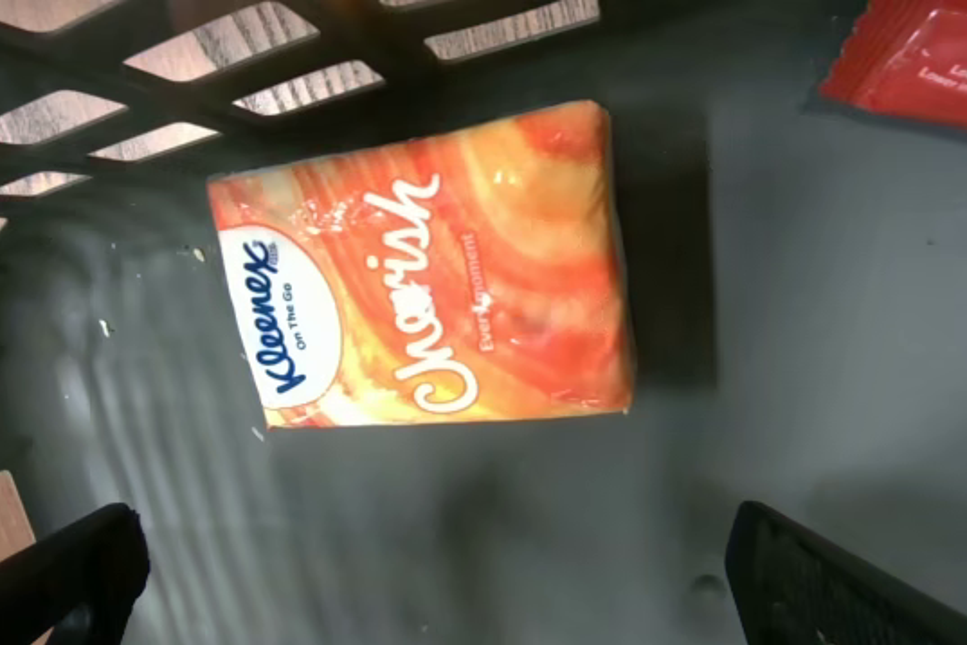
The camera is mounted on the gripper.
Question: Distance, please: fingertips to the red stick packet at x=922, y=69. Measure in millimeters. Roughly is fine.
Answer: 100 mm

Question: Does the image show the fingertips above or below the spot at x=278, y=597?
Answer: above

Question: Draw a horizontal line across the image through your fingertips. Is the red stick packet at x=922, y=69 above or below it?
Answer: above

